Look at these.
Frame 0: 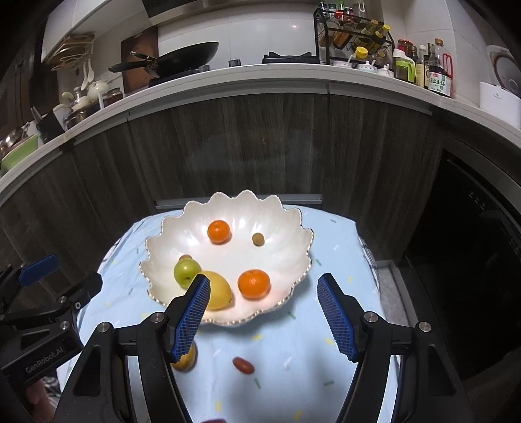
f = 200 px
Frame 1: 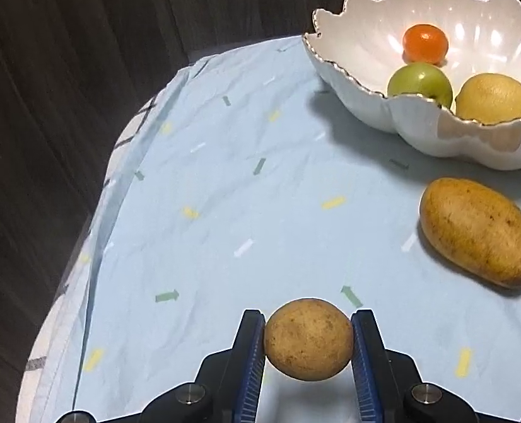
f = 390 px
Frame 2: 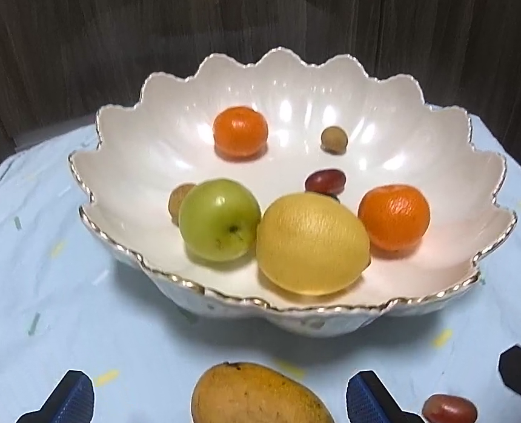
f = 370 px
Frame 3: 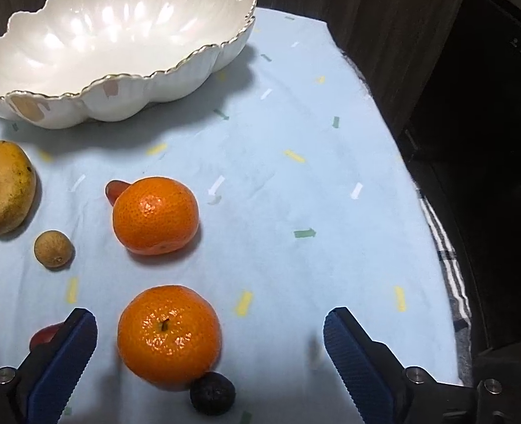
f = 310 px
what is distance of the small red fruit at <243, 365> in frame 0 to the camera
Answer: About 203 millimeters
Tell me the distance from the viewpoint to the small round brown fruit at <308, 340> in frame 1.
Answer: About 103 millimeters
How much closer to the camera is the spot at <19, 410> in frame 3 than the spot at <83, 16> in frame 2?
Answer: 357 millimeters
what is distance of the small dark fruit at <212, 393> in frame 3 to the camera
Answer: About 120 millimeters
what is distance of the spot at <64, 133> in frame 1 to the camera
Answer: About 744 millimeters
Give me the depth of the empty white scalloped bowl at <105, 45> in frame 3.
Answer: About 281 millimeters
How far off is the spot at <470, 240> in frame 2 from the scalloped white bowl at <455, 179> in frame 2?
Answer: About 67 millimeters
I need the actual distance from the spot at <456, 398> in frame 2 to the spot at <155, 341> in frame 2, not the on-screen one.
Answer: About 164 millimeters
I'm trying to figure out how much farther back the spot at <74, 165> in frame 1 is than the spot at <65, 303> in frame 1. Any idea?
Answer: About 589 millimeters
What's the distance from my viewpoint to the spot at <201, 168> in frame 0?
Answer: About 562 millimeters
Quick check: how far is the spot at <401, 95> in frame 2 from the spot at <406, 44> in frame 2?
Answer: About 296 millimeters
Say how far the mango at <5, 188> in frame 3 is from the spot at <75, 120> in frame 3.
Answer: About 69 millimeters
